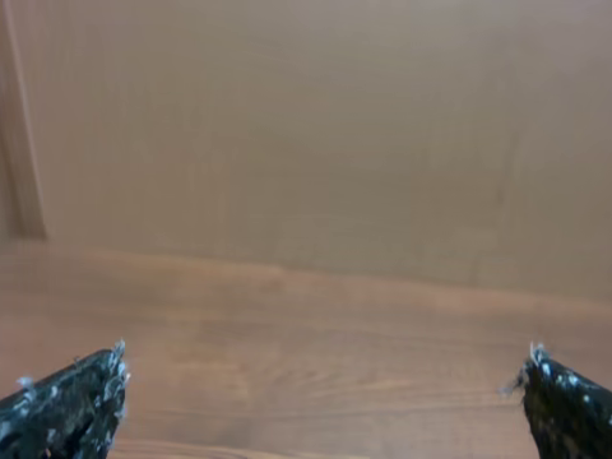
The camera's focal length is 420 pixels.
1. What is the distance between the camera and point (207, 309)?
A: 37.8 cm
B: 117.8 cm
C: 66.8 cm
C
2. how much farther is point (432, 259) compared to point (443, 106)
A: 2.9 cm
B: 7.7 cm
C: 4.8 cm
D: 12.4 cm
D
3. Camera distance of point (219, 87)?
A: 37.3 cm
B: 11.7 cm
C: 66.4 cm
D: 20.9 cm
C
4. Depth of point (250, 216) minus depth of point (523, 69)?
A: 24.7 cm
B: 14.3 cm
B
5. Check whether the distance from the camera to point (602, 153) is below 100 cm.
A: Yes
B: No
A
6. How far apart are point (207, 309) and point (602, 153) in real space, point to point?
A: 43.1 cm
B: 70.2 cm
B
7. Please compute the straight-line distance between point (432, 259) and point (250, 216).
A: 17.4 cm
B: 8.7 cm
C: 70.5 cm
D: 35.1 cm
D
